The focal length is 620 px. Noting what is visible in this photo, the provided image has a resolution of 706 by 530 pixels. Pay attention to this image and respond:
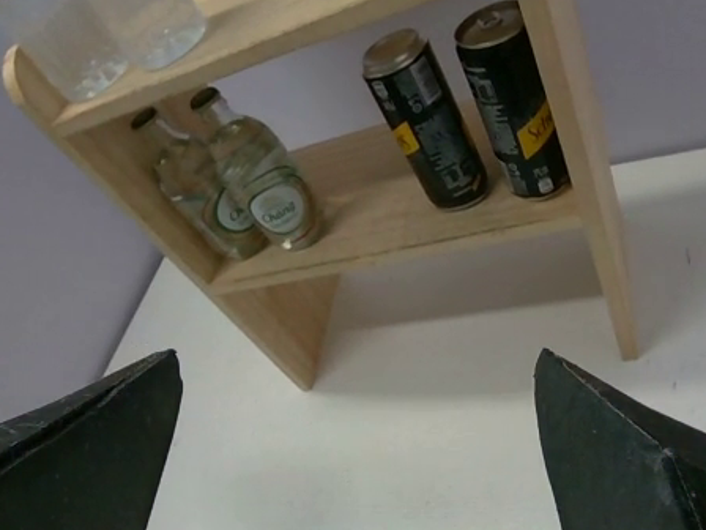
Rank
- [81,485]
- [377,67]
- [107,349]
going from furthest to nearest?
[107,349] > [377,67] > [81,485]

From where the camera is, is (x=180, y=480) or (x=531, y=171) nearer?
(x=531, y=171)

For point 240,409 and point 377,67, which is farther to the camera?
point 240,409

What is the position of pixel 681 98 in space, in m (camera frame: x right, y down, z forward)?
(0.384, -0.194, 0.714)

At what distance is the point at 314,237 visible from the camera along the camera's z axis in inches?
23.79

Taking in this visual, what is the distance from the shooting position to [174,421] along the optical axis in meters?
0.147

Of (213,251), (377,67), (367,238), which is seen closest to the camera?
(377,67)

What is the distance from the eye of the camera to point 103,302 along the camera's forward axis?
3.412 feet

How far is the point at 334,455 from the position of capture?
0.696 meters

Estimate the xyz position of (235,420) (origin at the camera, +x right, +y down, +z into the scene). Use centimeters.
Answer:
(-15.2, 20.2, 80.3)

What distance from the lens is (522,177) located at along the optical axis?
48.8 centimetres

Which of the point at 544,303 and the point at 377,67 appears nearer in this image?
the point at 377,67

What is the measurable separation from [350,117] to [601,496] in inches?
31.44

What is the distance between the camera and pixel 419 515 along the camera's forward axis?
1.983ft

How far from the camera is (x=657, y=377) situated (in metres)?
0.584

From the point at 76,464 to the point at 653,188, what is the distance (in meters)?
0.771

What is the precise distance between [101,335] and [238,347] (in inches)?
11.13

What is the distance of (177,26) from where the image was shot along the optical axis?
45.5cm

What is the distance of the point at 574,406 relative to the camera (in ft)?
0.379

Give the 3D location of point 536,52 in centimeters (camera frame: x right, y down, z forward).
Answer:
(11.4, -13.1, 38.5)

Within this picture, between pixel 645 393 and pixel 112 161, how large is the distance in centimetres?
53.8

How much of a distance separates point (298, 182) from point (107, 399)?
46.9 centimetres

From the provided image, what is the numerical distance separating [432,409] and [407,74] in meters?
0.374
